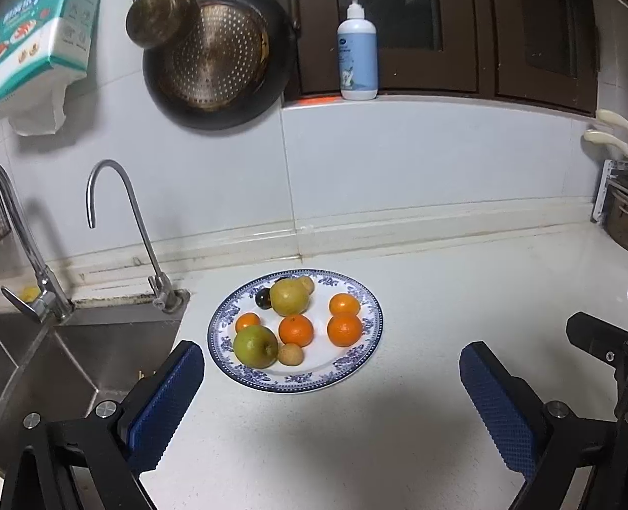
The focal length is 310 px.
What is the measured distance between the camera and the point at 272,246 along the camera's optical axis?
0.52 meters

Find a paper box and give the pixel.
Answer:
[39, 37]

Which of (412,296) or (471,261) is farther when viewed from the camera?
(471,261)

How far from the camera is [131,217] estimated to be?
486 millimetres

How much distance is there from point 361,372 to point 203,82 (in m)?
0.41

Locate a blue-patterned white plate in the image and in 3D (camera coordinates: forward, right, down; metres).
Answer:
(365,342), at (0.336, 0.057, 0.099)

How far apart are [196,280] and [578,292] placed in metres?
0.63

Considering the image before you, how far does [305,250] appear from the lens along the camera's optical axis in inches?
20.78

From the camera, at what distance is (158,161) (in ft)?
1.45

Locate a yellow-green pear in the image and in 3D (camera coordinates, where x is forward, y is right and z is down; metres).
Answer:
[289, 297], at (0.381, -0.030, 0.053)

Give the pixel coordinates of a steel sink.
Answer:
[32,367]

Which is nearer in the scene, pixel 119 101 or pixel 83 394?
pixel 83 394

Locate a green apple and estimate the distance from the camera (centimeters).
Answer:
(256, 346), 31.2 centimeters

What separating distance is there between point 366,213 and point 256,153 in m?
0.21

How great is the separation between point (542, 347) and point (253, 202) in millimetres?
468

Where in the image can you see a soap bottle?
(357, 47)

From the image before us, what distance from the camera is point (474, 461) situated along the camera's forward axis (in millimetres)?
203

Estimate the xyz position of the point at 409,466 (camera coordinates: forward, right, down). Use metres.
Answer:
(0.215, 0.079, 0.183)

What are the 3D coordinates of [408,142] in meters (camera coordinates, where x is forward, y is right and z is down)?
(0.458, 0.149, -0.180)

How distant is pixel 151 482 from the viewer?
0.678 ft

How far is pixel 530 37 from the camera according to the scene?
0.40 m

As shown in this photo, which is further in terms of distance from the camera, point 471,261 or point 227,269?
point 227,269

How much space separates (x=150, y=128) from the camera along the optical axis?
1.353 ft
